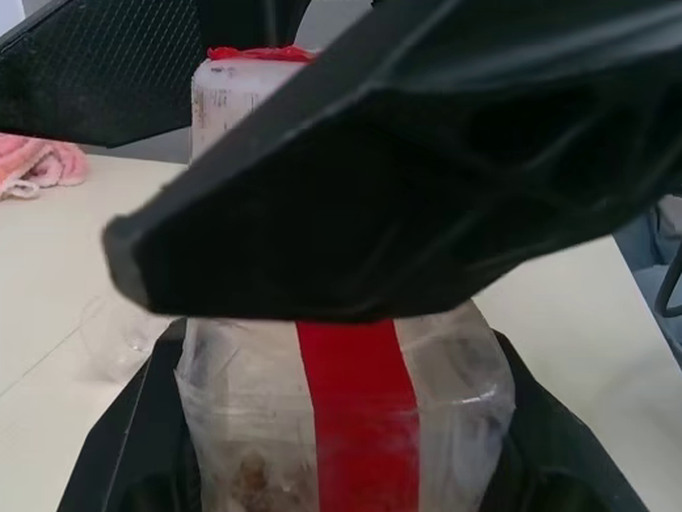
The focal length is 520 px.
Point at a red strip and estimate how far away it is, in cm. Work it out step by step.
Pixel: (360, 447)
Opposite edges: (317, 460), (419, 449)
Size in the image = √((419 − 317)² + (460 − 449)²) = 103 px
Real size ≈ 1.2 cm
Depth = focal length × real size / size in the image = 520 × 1.2 / 103 = 6.1 cm
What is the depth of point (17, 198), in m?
0.59
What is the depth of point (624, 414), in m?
0.28
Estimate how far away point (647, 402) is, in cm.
29.1
